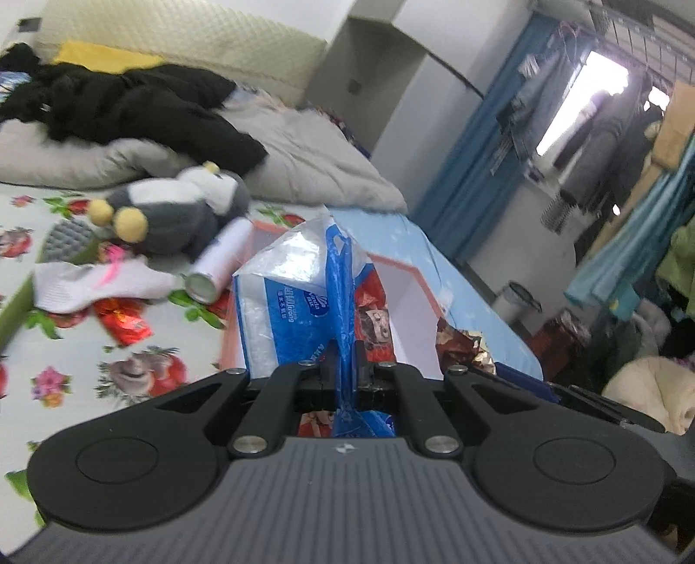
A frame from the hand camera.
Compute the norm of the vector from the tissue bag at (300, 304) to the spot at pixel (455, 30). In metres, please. I'd say 2.25 m.
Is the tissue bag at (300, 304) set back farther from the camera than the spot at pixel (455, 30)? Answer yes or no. No.
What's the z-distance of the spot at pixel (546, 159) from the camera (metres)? The spot at pixel (546, 159) sits about 1.47 m away.
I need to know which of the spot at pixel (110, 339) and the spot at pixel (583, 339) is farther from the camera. The spot at pixel (583, 339) is further.
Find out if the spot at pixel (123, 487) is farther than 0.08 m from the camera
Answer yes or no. No.
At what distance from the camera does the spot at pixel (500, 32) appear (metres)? Around 1.71 m.
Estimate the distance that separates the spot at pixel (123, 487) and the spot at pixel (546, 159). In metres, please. Around 1.95 m.
